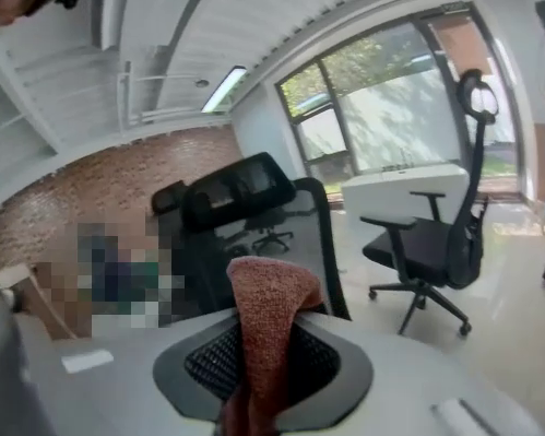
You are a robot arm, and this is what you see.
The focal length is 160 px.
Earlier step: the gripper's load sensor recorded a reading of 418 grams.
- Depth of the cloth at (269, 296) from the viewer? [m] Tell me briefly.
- 0.08 m from the camera.
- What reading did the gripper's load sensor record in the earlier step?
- 418 grams
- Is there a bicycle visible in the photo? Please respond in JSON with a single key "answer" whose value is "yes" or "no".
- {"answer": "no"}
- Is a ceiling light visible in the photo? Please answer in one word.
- Yes
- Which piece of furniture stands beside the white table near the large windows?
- A black office chair stands next to the white table.
